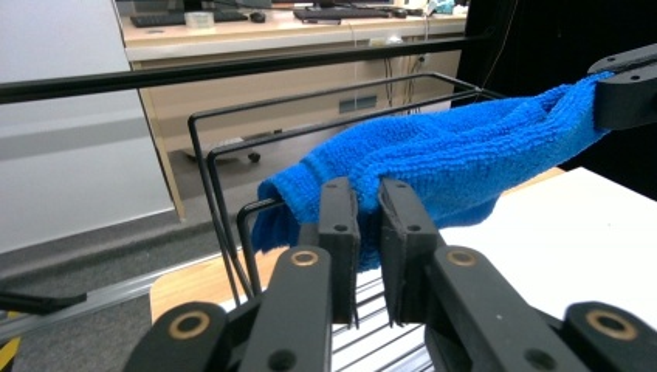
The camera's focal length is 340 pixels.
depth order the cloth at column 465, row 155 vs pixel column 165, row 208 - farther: pixel column 165, row 208
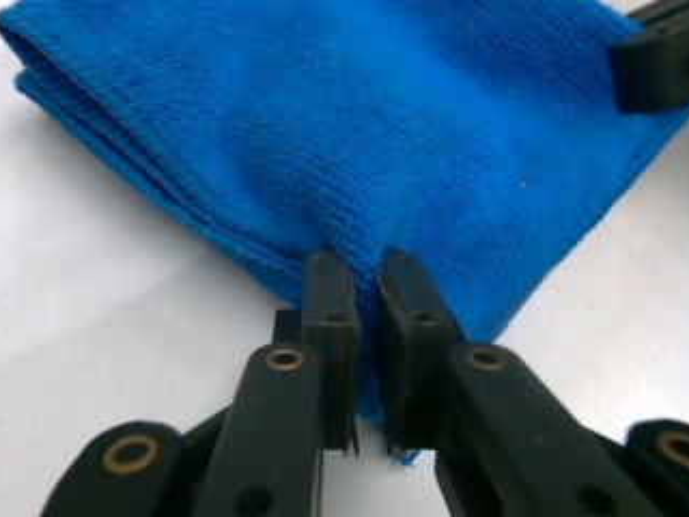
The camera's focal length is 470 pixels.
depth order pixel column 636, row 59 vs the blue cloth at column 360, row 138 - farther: pixel column 636, row 59
